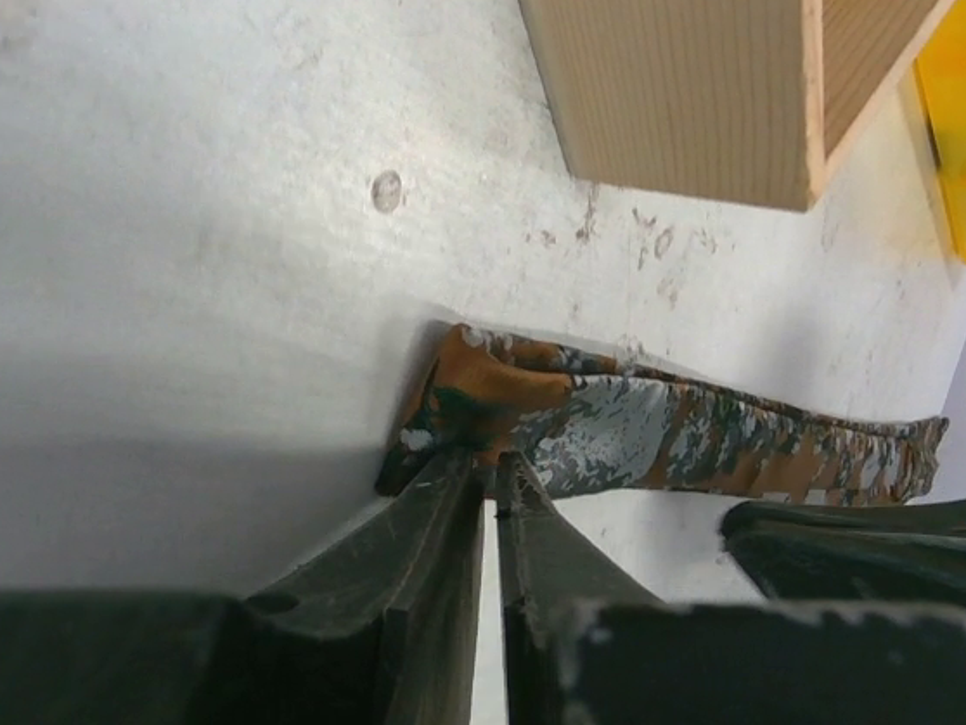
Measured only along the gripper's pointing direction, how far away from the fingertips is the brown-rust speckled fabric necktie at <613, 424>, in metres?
0.025 metres
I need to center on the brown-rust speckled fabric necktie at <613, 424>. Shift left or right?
Right
